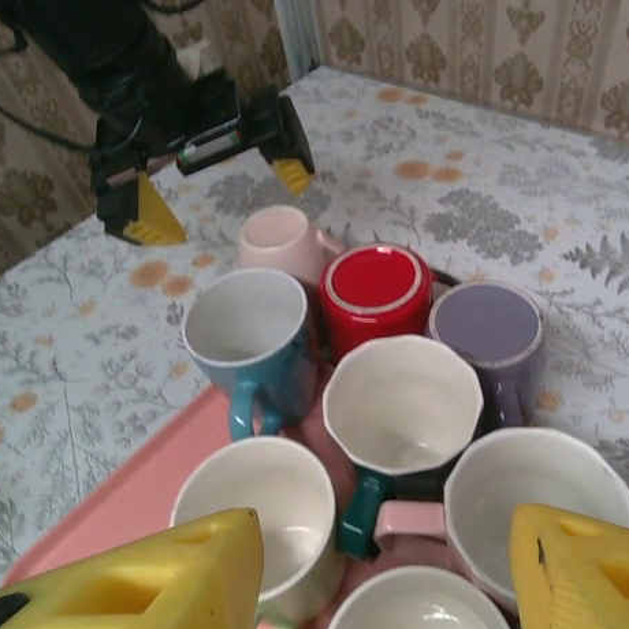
[INFO] the teal mug near column 248, row 334 max extent: 11 centimeters.
[INFO] farther from viewpoint the pink mug near column 516, row 465 vs the teal mug near column 248, row 334: The teal mug.
[INFO] camera depth of the pink tray near column 126, row 509: 37 centimeters.
[INFO] estimated 3D distance, the pink mug near column 516, row 465 to the teal mug near column 248, row 334: 21 centimeters.
[INFO] the teal mug near column 248, row 334_width: 7 centimeters.
